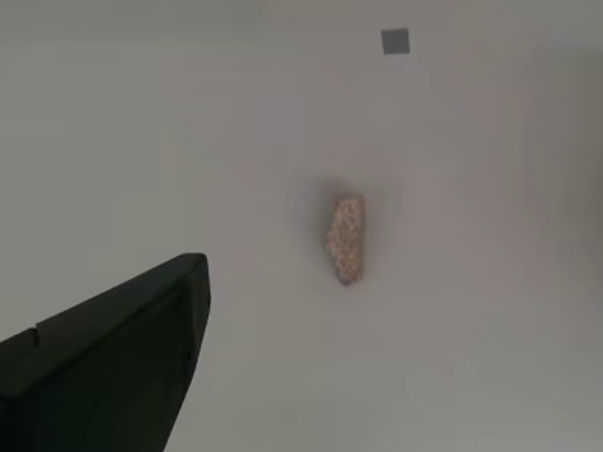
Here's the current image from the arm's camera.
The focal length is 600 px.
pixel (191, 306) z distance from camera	4 inches.
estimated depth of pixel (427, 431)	18 inches.
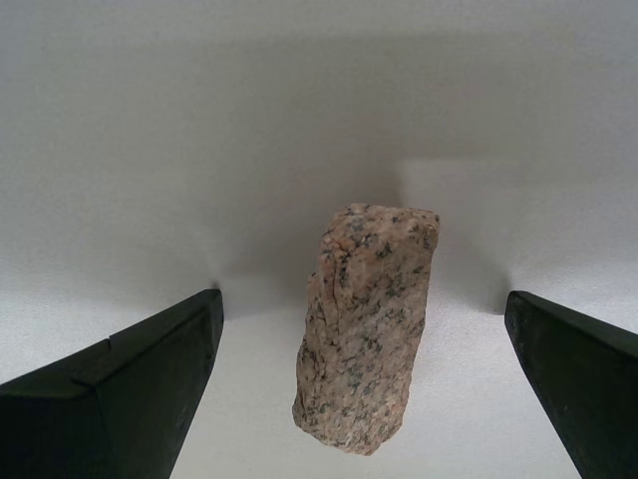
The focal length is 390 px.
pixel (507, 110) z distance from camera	4 inches.
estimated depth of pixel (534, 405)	5 inches.
